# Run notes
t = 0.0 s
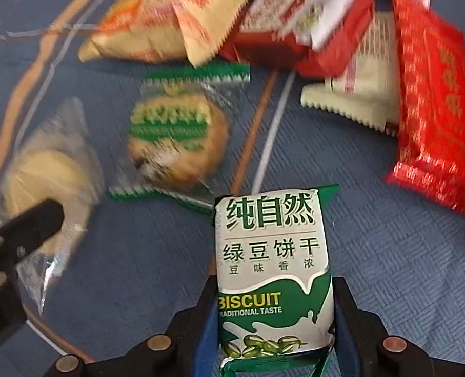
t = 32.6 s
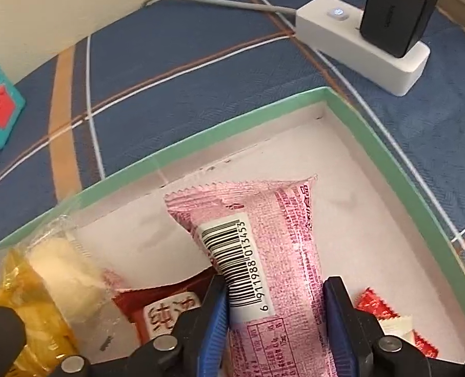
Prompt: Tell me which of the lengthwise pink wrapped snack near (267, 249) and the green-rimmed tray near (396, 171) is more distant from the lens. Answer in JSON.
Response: {"value": "green-rimmed tray"}

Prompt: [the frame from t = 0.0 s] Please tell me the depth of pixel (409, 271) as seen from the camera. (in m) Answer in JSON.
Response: {"value_m": 0.119}

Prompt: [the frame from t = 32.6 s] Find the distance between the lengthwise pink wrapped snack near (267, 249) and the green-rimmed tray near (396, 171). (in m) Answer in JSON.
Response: {"value_m": 0.100}

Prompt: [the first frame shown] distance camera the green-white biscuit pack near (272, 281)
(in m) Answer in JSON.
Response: {"value_m": 0.100}

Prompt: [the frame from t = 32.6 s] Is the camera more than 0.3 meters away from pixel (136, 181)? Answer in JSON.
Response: {"value": false}

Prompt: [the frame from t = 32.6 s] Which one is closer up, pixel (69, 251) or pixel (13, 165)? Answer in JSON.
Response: {"value": "pixel (69, 251)"}

